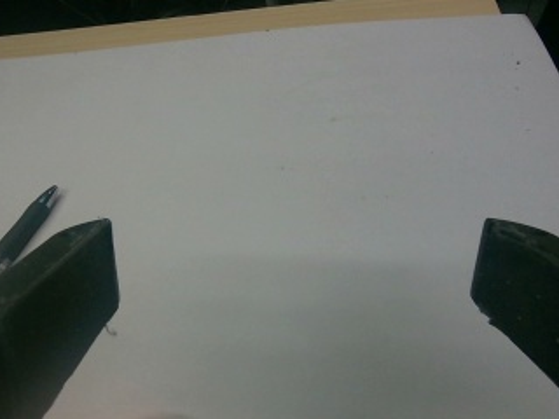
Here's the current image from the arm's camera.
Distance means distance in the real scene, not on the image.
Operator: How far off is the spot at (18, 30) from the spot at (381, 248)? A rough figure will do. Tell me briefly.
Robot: Around 162 centimetres, point to point.
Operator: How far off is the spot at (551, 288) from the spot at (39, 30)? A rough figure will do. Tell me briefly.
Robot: Around 169 centimetres, point to point.
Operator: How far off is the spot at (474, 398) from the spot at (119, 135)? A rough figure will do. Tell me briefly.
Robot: Around 26 centimetres, point to point.
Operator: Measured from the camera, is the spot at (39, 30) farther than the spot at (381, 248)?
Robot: Yes
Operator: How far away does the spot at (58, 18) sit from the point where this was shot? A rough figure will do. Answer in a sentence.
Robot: I'd say 132 centimetres.
